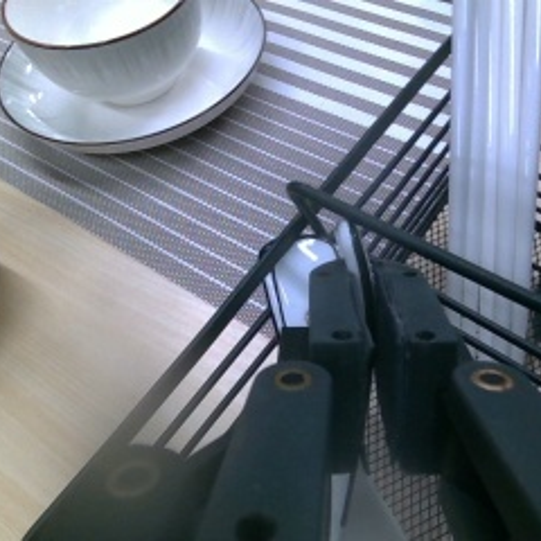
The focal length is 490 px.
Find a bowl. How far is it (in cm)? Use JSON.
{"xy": [111, 48], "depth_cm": 26.3}
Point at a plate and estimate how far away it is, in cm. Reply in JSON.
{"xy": [89, 127], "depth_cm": 32.8}
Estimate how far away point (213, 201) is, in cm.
29.5
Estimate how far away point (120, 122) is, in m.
0.33
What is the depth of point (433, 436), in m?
0.08
